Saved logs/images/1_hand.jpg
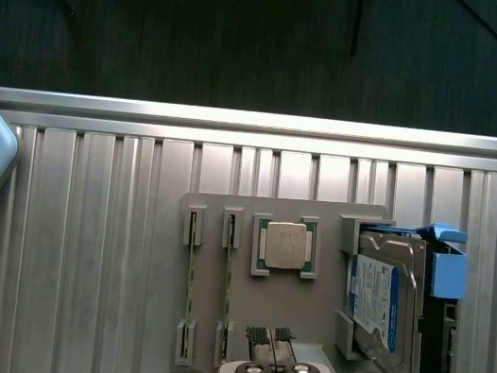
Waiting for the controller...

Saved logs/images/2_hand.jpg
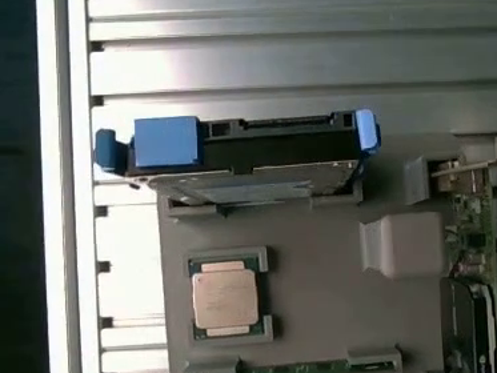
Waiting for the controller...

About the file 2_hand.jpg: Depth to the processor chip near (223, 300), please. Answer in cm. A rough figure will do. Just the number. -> 35
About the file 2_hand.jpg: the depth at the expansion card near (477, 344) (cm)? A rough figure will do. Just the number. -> 28
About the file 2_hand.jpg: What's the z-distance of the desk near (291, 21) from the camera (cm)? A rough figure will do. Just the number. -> 39
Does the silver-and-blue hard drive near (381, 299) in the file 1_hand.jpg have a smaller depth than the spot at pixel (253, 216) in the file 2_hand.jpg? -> yes
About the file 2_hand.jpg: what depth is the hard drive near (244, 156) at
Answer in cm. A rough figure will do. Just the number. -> 22
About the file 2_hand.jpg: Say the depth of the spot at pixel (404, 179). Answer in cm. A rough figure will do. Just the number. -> 36
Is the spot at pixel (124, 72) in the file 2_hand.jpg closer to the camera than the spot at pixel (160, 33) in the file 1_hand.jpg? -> yes
